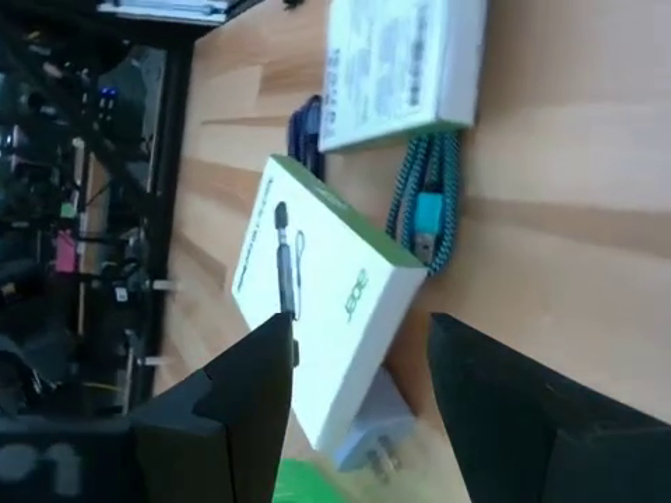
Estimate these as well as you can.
* **fingertip-to-small white plug located at column 376, row 433 lateral offset:** 1.3 cm to the right
* **the small white plug located at column 376, row 433 distance along gripper axis:** 6.0 cm
* **EE-frame vertical error the small white plug located at column 376, row 433:** 8.3 cm down
